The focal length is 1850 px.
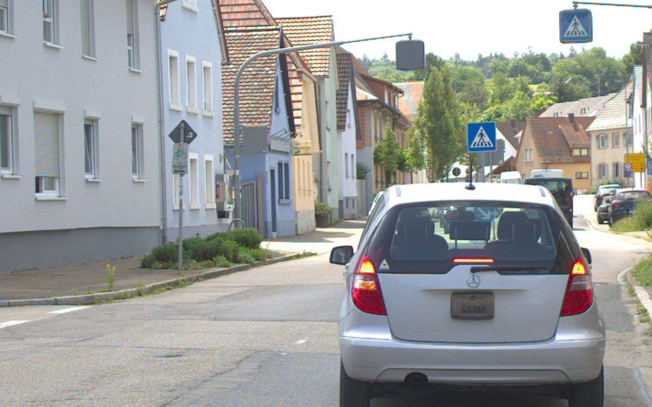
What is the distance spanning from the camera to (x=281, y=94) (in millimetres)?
59612

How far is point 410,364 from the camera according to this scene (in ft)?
38.6

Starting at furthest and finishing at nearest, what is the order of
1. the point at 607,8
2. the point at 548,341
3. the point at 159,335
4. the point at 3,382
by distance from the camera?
the point at 607,8 → the point at 159,335 → the point at 3,382 → the point at 548,341

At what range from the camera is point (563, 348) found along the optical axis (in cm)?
1177

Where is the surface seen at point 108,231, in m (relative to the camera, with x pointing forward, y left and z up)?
(38.94, 4.59, -0.59)

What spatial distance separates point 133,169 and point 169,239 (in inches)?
133

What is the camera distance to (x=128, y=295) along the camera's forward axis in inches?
1087

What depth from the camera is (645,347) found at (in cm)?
1849

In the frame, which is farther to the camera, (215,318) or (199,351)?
(215,318)

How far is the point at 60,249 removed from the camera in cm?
3601

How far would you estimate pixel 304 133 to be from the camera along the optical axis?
2503 inches

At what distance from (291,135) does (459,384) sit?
49.2 metres

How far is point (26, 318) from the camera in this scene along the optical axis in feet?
76.5

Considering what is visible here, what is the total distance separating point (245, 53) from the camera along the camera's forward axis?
52.8 metres

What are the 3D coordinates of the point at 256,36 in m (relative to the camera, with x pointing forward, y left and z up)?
(61.41, 2.29, 5.51)

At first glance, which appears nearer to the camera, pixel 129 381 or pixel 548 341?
pixel 548 341

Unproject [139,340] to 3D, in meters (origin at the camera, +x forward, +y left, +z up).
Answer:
(19.22, 1.94, -1.42)

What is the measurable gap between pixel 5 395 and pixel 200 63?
34173mm

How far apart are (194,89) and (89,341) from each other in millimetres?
28187

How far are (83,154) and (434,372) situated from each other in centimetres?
2600

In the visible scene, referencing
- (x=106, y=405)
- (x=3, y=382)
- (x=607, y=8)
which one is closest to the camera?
(x=106, y=405)

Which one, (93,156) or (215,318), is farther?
(93,156)

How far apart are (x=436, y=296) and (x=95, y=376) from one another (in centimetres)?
452
